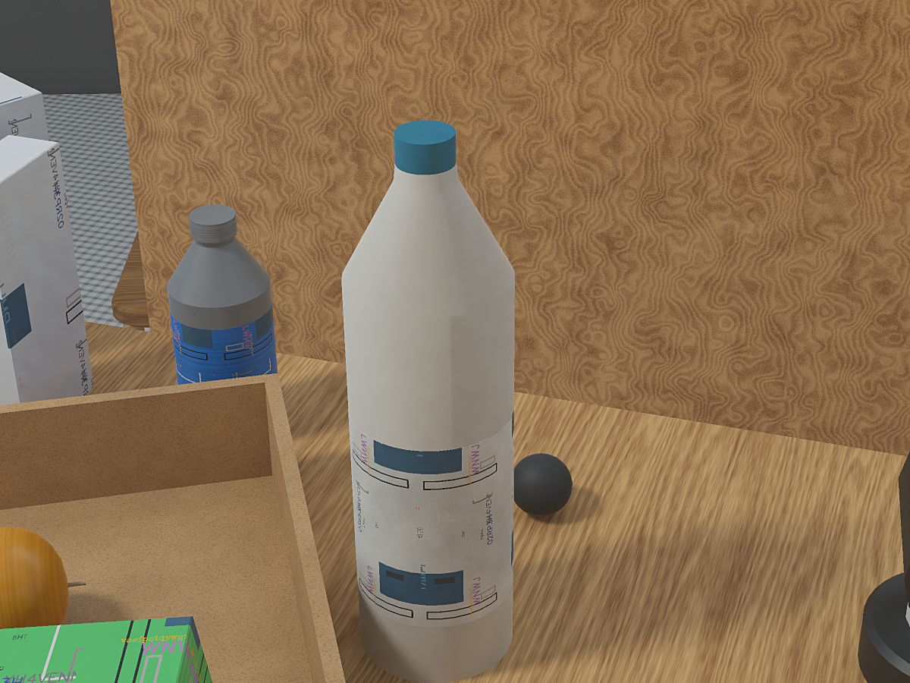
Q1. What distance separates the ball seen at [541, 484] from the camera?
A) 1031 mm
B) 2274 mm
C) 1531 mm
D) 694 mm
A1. A) 1031 mm

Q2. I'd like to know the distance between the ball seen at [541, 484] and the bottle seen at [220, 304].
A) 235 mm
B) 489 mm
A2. A) 235 mm

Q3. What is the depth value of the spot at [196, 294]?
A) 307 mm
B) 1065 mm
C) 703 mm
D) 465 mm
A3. B) 1065 mm

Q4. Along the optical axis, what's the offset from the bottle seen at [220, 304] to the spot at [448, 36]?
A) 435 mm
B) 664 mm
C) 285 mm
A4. C) 285 mm

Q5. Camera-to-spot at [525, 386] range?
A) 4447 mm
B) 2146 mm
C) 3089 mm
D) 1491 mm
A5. D) 1491 mm

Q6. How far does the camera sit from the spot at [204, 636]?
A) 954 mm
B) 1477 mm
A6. A) 954 mm

